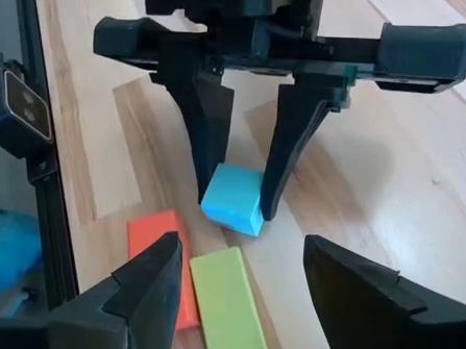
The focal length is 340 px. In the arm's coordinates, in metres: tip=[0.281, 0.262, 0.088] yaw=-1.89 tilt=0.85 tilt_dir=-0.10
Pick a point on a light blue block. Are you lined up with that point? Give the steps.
Light blue block: pixel (230, 202)
Going straight down, the gripper lands at: (271, 294)
Error right in the image ≈ -0.017 m
Error up in the image ≈ 0.044 m
Image right, in the arm's axes = (cos(yaw), sin(yaw)) = (cos(-1.89), sin(-1.89)) = (-0.314, -0.949)
Image up, in the arm's axes = (-sin(yaw), cos(yaw)) = (0.949, -0.314)
Move = error right · image right + error up · image up = -0.017 · (-0.314, -0.949) + 0.044 · (0.949, -0.314) = (0.047, 0.002) m
Goal = tip + move = (0.281, 0.262) + (0.047, 0.002) = (0.328, 0.264) m
Length of the move = √(0.047² + 0.002²) = 0.047 m
Lined up (within 0.02 m)? 0.047 ≥ 0.02, so no
